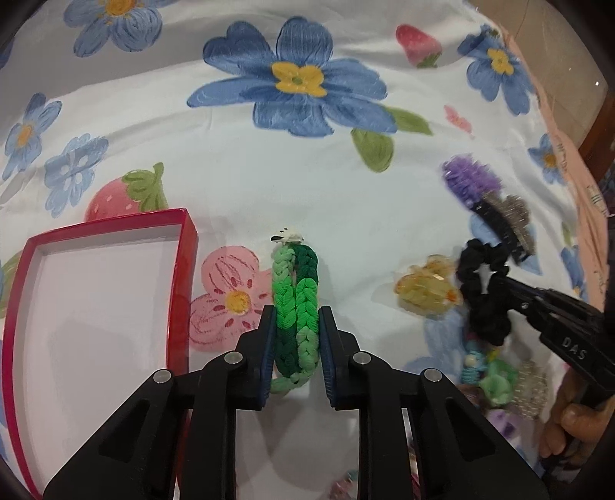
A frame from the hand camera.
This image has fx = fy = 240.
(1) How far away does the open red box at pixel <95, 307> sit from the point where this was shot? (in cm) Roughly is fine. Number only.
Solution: 13
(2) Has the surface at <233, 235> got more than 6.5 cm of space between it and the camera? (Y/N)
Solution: Y
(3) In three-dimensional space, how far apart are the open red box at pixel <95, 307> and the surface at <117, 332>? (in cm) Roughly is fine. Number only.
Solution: 3
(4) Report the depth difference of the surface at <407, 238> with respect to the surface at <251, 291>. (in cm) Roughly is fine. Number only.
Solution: 3
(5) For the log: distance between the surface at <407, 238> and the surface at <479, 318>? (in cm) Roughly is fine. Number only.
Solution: 9
